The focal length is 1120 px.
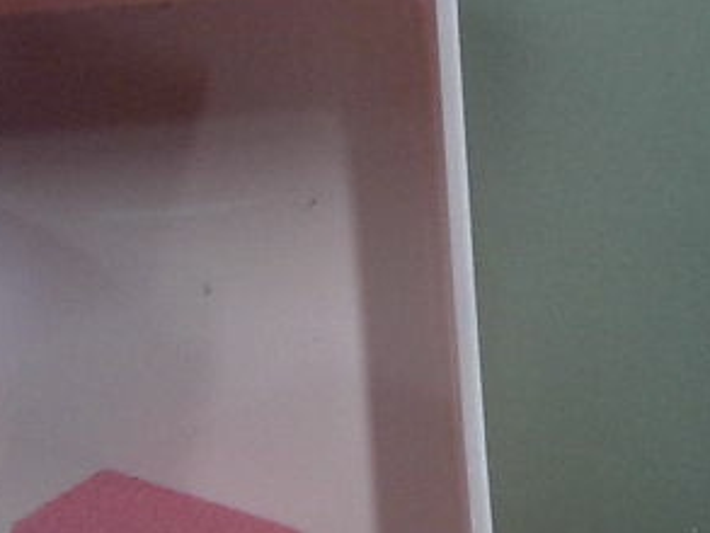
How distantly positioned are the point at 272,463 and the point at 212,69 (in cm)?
11.7

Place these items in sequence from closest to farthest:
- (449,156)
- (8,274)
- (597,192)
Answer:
(449,156) < (597,192) < (8,274)

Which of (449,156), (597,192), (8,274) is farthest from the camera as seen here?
(8,274)

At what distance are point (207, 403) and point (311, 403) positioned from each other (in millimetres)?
31

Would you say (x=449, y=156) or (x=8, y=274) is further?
(x=8, y=274)

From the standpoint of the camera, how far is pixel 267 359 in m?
0.336

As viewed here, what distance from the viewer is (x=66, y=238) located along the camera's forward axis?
0.342 meters

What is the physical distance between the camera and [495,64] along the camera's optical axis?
326mm

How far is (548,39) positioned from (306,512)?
15.6 cm

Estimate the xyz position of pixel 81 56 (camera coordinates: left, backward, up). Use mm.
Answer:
(80, -340, 62)

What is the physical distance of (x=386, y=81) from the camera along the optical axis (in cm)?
32.9

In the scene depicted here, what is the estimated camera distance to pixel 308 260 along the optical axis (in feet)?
1.093

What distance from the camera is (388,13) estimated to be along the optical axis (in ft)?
1.075

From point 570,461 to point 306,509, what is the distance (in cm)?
7.9

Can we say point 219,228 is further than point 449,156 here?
Yes

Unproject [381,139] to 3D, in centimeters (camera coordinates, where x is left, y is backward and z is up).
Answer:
(-0.8, -32.9, 3.7)

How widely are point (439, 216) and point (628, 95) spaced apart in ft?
0.217

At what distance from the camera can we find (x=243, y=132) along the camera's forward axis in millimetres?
334

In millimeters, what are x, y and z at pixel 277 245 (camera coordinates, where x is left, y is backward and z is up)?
(22, -334, 6)

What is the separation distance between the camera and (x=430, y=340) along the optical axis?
32.9cm

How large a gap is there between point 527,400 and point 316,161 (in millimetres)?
94

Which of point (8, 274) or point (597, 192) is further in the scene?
point (8, 274)

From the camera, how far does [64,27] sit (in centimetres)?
34.1
